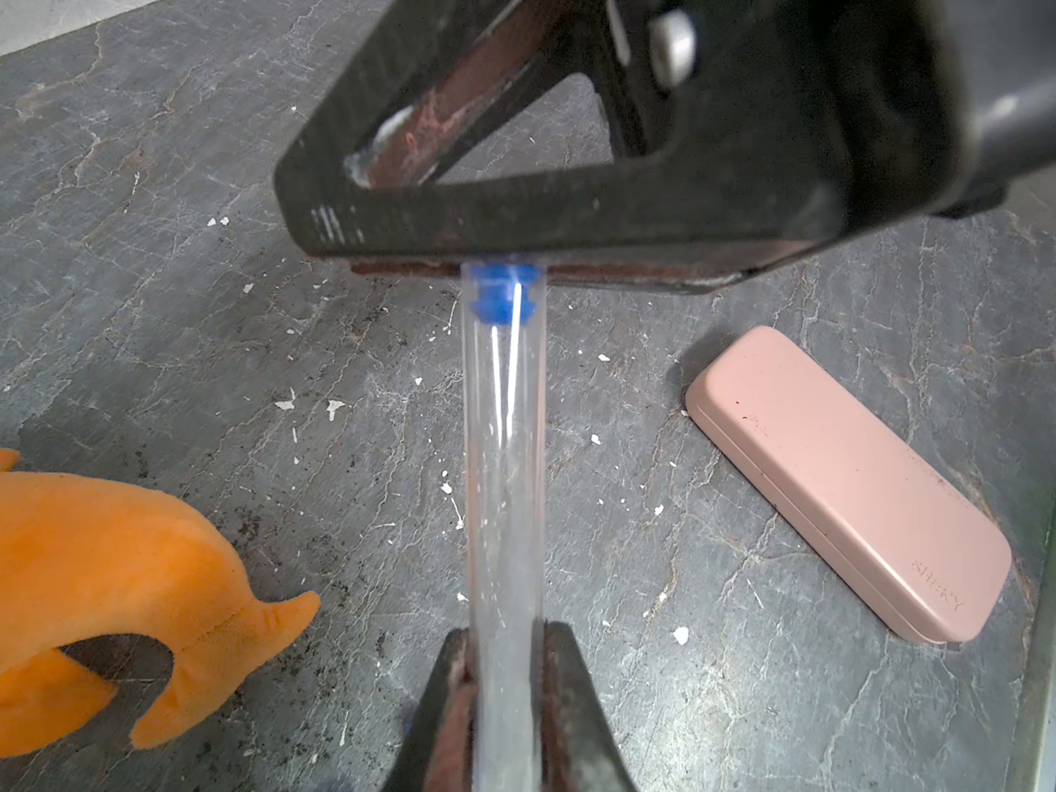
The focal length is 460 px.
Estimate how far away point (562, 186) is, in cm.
6.1
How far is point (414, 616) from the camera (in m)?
0.21
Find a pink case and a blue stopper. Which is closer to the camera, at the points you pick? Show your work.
Pink case: pixel (876, 510), depth ≈ 23.0 cm
Blue stopper: pixel (498, 280), depth ≈ 7.6 cm
Depths: 7.6 < 23.0
Closer: blue stopper
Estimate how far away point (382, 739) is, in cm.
19.0
